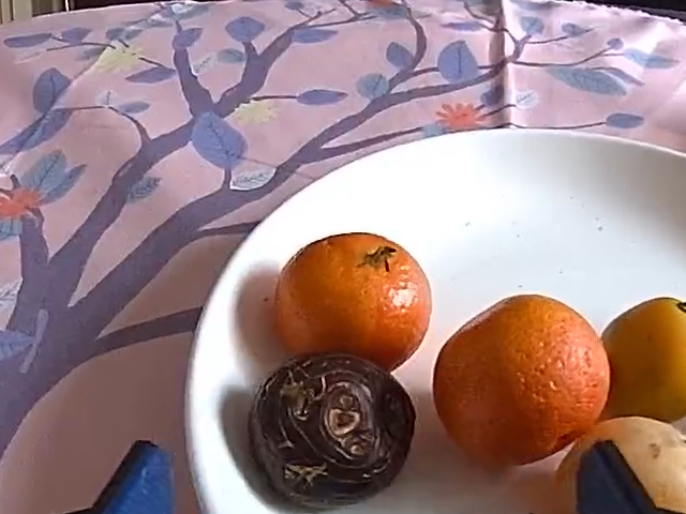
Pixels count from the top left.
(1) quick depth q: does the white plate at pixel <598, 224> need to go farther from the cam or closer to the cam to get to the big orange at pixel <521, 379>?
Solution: closer
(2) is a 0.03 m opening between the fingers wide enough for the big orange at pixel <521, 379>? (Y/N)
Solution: N
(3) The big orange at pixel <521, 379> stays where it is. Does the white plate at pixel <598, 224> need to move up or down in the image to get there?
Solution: down
